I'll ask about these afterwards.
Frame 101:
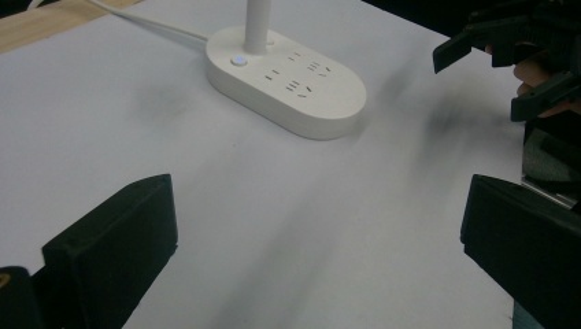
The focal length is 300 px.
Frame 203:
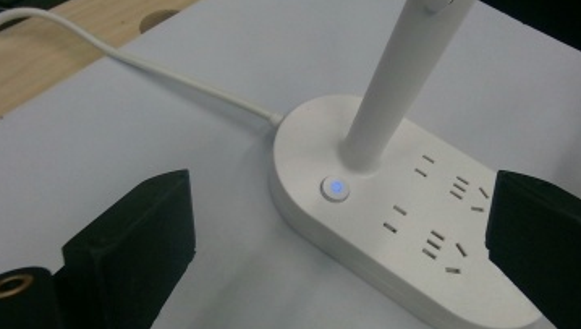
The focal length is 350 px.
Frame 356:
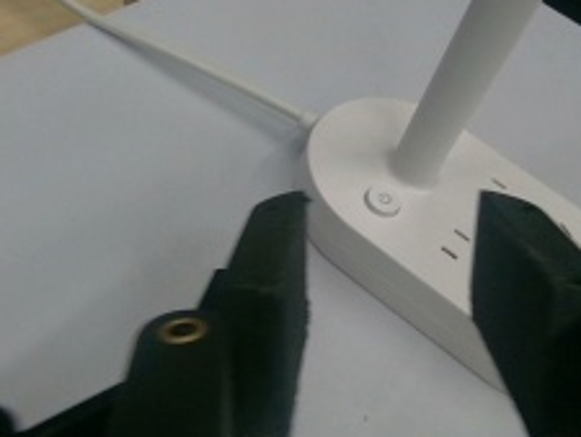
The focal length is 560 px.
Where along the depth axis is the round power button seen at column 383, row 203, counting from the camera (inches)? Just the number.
9.6
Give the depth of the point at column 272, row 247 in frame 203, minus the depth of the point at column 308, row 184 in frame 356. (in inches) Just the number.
-1.8
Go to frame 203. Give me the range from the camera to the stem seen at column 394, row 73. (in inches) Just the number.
5.7
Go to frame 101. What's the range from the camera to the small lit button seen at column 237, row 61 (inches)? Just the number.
11.6
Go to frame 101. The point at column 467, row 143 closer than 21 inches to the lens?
yes
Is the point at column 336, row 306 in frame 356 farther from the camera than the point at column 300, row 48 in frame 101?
no
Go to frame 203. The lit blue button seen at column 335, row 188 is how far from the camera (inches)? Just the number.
7.6
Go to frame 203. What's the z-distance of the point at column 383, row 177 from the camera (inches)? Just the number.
8.0
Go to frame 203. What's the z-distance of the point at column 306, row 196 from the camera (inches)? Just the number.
7.6
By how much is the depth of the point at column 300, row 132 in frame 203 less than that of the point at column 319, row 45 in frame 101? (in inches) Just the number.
7.2
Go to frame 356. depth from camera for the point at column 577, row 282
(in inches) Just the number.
2.8
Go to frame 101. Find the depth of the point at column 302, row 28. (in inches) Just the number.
16.4
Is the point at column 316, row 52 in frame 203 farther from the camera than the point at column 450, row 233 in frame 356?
yes
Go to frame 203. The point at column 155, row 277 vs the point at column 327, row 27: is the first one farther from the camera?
no
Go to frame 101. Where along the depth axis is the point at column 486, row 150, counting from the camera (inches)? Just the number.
12.9
